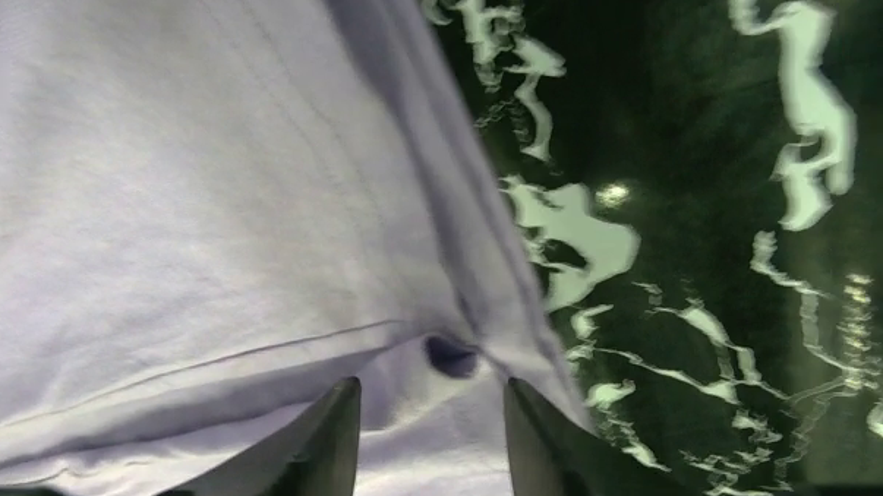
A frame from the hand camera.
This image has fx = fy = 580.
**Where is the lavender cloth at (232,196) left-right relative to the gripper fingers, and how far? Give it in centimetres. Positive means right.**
-4.8

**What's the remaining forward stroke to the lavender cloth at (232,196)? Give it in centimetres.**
3.0

